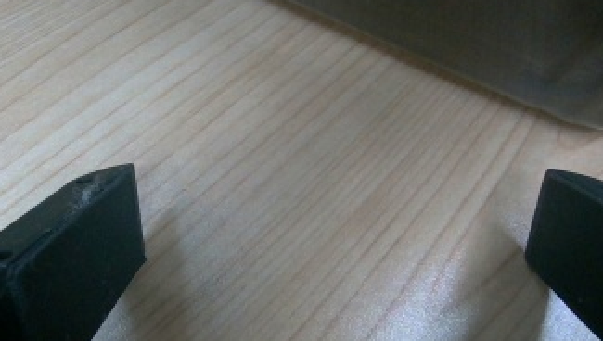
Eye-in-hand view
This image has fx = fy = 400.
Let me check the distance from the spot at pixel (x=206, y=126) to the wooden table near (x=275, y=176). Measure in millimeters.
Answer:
24mm
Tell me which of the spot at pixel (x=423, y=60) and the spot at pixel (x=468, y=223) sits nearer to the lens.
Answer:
the spot at pixel (x=468, y=223)
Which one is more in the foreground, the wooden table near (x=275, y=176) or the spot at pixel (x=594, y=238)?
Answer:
the spot at pixel (x=594, y=238)
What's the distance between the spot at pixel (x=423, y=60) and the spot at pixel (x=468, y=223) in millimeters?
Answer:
52mm
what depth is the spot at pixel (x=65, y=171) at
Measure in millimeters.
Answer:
105mm
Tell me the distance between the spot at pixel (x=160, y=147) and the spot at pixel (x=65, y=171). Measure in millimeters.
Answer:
25mm
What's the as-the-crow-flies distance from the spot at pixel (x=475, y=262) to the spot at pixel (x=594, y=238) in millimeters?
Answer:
29mm
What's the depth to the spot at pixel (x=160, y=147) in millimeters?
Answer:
108mm
